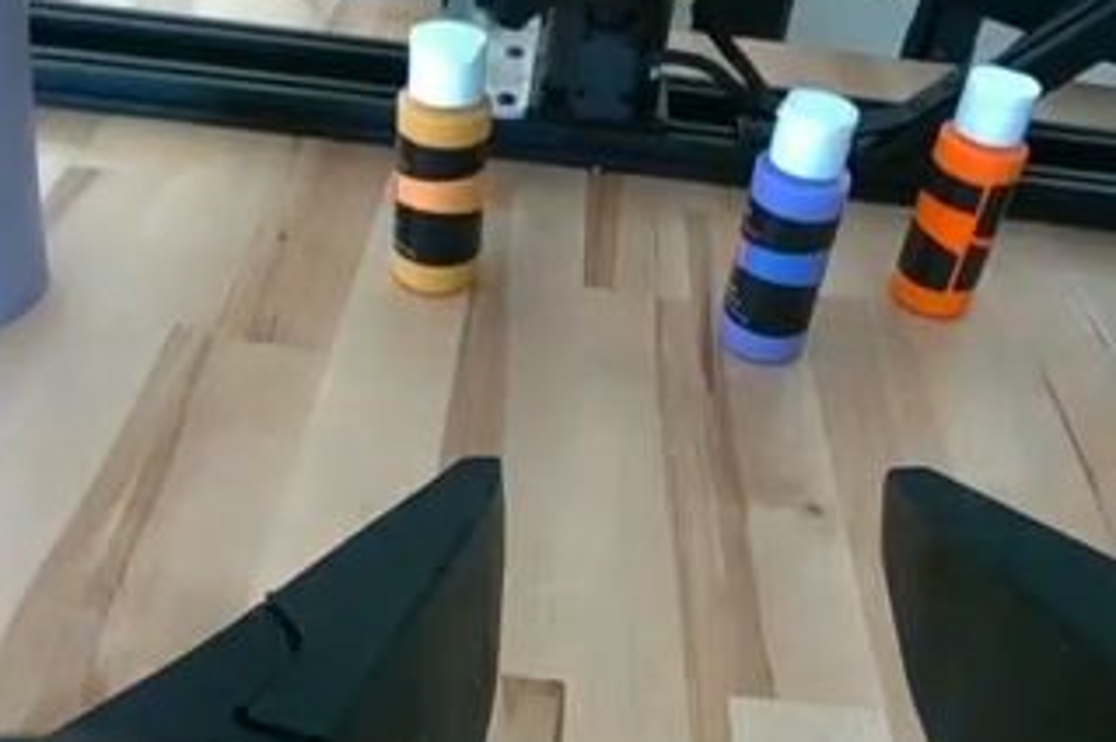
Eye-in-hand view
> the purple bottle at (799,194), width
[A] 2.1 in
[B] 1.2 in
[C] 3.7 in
B
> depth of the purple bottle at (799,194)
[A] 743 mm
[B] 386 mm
B
